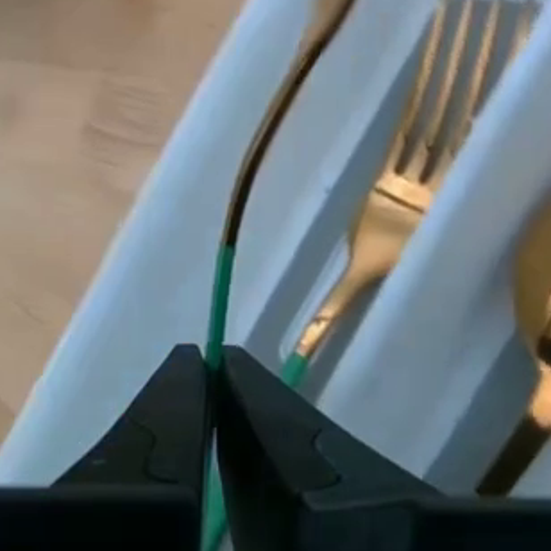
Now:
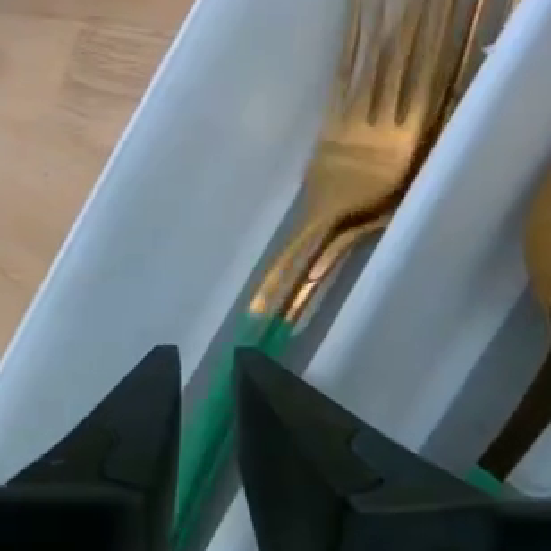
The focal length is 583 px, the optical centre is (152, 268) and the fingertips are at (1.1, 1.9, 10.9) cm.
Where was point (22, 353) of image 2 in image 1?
[55, 381]
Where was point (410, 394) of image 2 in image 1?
[414, 426]
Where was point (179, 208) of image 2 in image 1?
[204, 255]
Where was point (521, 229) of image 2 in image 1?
[511, 274]
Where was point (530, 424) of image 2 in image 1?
[523, 452]
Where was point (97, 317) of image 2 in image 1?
[128, 357]
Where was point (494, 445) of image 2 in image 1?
[491, 471]
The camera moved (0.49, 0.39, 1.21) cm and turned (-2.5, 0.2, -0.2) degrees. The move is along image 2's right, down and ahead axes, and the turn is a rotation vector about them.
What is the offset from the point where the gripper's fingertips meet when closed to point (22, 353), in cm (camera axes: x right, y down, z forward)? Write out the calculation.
Same point in image 1: (55, 381)
Lens distortion: small
Without the rotation = (55, 381) rotated by (2.5, -0.2, 0.2) degrees = (53, 355)
Shift in x = 53 - 22 = 31 px
Pixels from centre = 53 - 152 = -99 px
Depth = (focal length * move right - pixels from centre * move ahead) / shift = (583 * 0.49 - (-99) * 1.21) / 31 = (285.67 - (-119.79)) / 31 = 405.46 / 31 = 13.1 cm
Right of the camera = (x - centre x) * depth / focal length = (22 - 152) * 13.1 / 583 = -2.9 cm
Down from the camera = (y - centre y) * depth / focal length = (353 - 268) * 13.1 / 583 = 1.9 cm
From the fingertips = (right, down, depth) - fingertips = (-2.9, 1.9, 13.1) - (1.1, 1.9, 10.9) = (-4.0, 0.0, 2.2) cm
Is that point where the fingertips would close? no
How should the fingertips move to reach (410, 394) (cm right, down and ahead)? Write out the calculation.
Same point in image 1: (414, 426)
Lens distortion: small
Without the rotation = (414, 426) rotated by (2.5, -0.2, 0.2) degrees = (408, 400)
Shift in y = 400 - 394 = 6 px, too small to triangulate
Depth ≈ 11.7 cm
Right of the camera = (x - centre x) * depth / focal length = (410 - 152) * 11.7 / 583 = 5.2 cm
Down from the camera = (y - centre y) * depth / focal length = (394 - 268) * 11.7 / 583 = 2.5 cm
From the fingertips = (right, down, depth) - fingertips = (5.2, 2.5, 11.7) - (1.1, 1.9, 10.9) = (4.1, 0.6, 0.8) cm
Is that point where the fingertips would close? maybe
